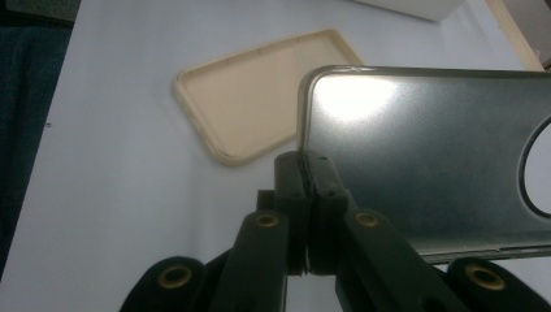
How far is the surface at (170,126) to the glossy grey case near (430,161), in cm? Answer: 15.8 cm
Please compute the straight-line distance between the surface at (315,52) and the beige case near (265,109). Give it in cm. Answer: 8.6 cm
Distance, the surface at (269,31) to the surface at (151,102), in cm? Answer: 12.7 cm
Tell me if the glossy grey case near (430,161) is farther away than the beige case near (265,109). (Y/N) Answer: N
